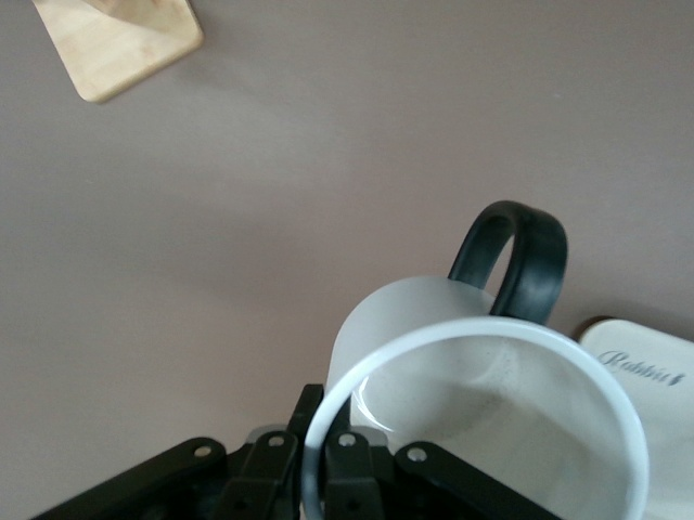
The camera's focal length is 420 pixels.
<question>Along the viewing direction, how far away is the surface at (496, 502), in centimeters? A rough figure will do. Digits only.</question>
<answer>9</answer>
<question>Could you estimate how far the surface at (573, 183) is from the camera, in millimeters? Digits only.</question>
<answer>431</answer>
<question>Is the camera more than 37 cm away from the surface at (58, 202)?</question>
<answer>Yes</answer>
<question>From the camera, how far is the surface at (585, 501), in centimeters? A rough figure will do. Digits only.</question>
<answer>13</answer>
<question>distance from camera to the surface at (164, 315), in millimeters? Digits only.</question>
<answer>515</answer>
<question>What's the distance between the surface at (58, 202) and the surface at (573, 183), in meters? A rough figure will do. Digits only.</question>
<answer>0.59</answer>
